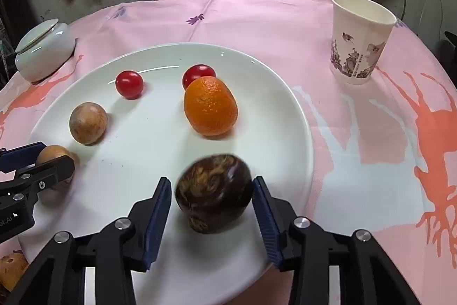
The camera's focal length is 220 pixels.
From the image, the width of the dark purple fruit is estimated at 4.1 centimetres.
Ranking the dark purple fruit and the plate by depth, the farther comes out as the plate.
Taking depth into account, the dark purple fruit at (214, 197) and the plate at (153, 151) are 8.9 centimetres apart.
